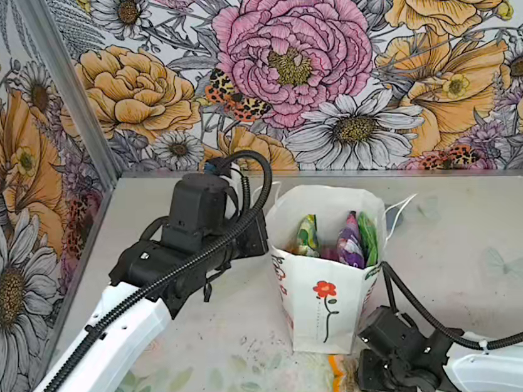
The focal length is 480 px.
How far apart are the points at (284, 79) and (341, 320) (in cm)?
54.5
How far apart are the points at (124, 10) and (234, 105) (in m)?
0.292
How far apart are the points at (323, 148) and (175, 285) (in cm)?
76.0
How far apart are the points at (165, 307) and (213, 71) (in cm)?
68.4
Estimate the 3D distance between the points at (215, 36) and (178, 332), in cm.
60.3
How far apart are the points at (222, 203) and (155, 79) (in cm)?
61.1
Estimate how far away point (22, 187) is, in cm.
89.7
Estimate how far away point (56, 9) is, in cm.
92.6
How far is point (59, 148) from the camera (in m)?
1.024
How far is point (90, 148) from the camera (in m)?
1.147
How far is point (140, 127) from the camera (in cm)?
114.7
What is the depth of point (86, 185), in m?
1.145
